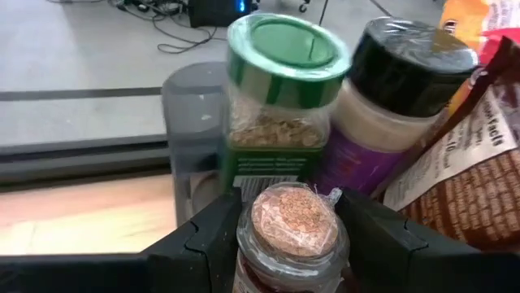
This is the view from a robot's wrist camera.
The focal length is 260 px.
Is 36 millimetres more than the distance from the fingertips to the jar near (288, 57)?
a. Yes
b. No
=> b
